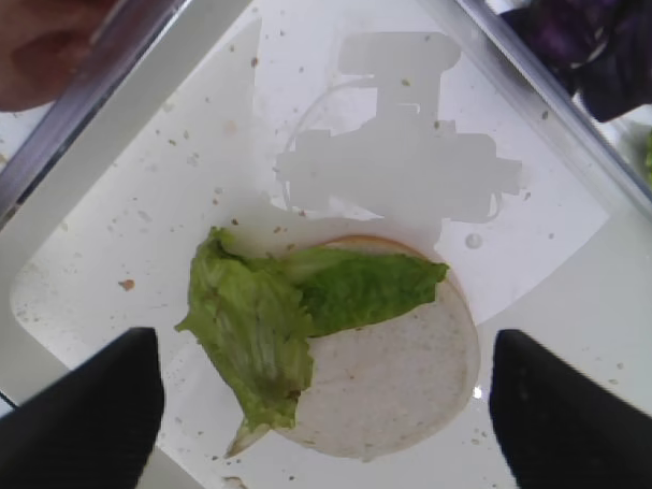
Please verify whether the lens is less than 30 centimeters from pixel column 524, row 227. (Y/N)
Y.

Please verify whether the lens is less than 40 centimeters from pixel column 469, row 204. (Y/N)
Y.

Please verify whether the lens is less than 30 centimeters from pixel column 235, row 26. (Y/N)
Y.

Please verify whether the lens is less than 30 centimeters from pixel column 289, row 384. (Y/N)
Y.

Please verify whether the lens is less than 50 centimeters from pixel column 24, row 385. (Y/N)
Y.

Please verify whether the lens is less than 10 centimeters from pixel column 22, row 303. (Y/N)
N.

